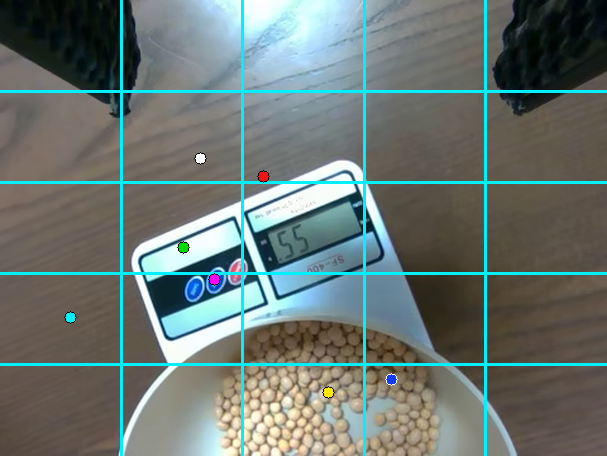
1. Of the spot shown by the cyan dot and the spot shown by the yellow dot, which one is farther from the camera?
spot shown by the cyan dot
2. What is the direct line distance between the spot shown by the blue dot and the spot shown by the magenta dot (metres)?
0.118
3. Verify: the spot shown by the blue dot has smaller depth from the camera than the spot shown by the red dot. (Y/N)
Y
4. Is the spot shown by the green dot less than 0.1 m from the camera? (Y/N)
N
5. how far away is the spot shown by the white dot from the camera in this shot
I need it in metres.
0.265
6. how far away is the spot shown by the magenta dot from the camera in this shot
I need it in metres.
0.251
